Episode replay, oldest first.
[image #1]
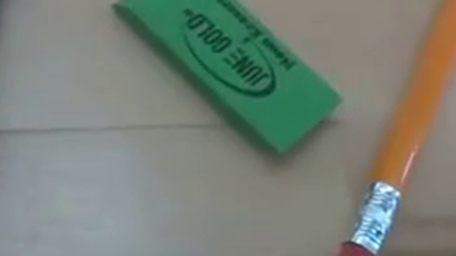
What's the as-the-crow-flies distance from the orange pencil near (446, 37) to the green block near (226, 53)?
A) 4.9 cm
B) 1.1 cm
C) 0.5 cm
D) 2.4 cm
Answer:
A) 4.9 cm
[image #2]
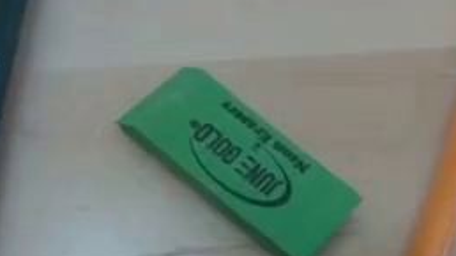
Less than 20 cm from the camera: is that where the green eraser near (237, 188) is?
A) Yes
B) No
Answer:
A) Yes
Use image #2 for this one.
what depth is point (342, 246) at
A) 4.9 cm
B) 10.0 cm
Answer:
B) 10.0 cm
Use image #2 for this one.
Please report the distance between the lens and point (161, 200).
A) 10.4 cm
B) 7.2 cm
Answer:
A) 10.4 cm
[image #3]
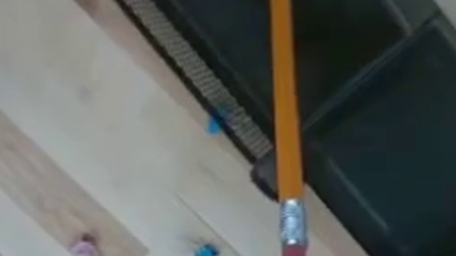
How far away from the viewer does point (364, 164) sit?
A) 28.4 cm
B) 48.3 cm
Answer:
A) 28.4 cm
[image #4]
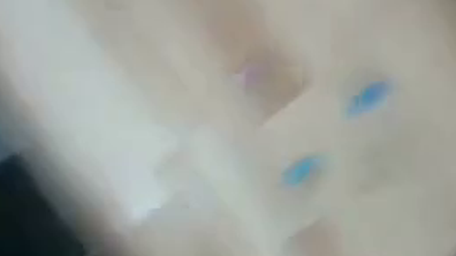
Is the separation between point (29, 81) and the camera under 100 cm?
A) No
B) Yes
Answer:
B) Yes
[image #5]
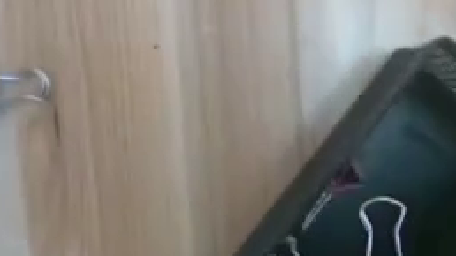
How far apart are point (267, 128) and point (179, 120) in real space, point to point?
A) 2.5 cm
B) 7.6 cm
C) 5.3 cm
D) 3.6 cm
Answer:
A) 2.5 cm
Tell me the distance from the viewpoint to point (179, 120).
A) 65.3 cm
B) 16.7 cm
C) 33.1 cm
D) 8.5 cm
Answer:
B) 16.7 cm
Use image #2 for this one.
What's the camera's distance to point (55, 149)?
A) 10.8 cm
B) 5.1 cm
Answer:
A) 10.8 cm
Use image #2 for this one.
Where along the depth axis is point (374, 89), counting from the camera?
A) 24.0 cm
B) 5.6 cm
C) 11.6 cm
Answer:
C) 11.6 cm
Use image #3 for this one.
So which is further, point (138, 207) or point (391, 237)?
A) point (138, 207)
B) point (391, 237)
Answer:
A) point (138, 207)
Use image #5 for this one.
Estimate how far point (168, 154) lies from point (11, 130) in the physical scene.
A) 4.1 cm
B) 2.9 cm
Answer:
A) 4.1 cm
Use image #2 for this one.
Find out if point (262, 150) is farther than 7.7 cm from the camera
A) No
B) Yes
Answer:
B) Yes
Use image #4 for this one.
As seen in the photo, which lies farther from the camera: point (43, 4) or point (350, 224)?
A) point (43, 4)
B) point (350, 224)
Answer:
A) point (43, 4)
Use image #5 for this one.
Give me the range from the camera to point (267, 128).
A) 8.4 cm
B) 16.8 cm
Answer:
B) 16.8 cm
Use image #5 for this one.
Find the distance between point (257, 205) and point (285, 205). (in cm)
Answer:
0.8 cm
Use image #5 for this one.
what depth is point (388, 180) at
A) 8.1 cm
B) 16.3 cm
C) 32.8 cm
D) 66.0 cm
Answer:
B) 16.3 cm
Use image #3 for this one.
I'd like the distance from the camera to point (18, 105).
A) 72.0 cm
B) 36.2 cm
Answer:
B) 36.2 cm
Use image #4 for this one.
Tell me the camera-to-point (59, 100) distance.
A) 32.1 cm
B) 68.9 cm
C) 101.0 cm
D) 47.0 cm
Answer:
D) 47.0 cm
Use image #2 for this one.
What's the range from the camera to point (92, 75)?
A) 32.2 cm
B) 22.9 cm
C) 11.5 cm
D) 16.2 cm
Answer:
C) 11.5 cm
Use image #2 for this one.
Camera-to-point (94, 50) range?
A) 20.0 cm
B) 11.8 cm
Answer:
B) 11.8 cm
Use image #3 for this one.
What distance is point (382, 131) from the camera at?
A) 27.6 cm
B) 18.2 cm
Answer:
A) 27.6 cm
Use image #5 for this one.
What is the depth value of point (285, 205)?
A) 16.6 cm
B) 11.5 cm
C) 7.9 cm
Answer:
A) 16.6 cm
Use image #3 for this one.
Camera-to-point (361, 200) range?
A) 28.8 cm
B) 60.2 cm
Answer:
A) 28.8 cm
